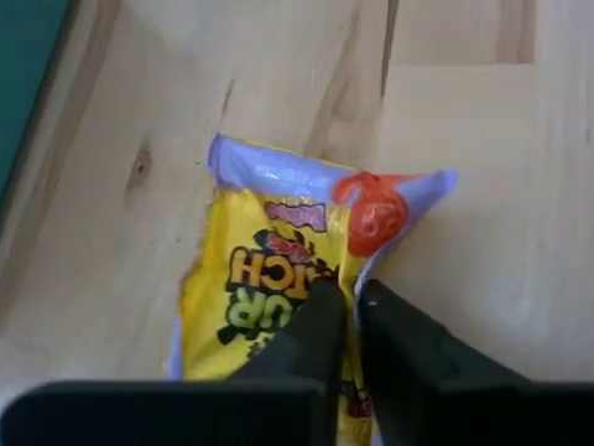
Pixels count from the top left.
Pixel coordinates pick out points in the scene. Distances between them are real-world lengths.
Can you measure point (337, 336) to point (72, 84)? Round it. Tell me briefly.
The straight-line distance between point (337, 336) and point (72, 84) is 16cm.
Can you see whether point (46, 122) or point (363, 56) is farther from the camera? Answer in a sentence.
Of point (46, 122) and point (363, 56), the more remote from the camera is point (46, 122).
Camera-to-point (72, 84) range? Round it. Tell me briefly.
Judging by eye, point (72, 84) is 17cm from the camera.
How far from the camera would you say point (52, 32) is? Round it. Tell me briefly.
Point (52, 32) has a depth from the camera of 17cm.
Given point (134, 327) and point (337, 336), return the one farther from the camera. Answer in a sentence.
Comparing how far point (134, 327) and point (337, 336) are from the camera, the farther is point (134, 327).
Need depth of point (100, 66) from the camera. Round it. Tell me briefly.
In this image, the depth of point (100, 66) is roughly 17cm.
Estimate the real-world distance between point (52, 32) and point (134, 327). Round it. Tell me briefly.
Measured point to point, point (52, 32) and point (134, 327) are 13cm apart.
